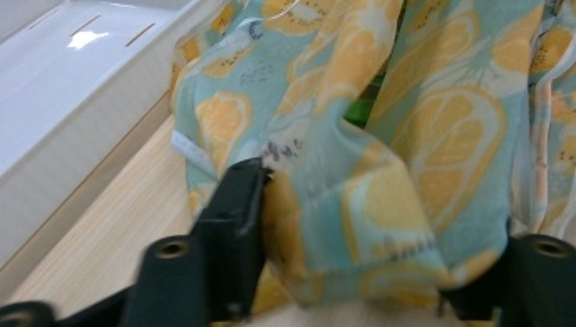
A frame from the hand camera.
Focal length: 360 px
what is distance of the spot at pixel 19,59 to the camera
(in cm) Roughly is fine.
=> 30 cm
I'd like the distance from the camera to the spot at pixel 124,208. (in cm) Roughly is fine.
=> 19 cm
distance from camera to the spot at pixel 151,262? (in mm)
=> 67 mm
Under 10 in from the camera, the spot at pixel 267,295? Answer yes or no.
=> yes
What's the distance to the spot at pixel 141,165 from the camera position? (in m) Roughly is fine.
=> 0.21 m
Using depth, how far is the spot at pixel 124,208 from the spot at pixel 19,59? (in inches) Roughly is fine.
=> 8 in
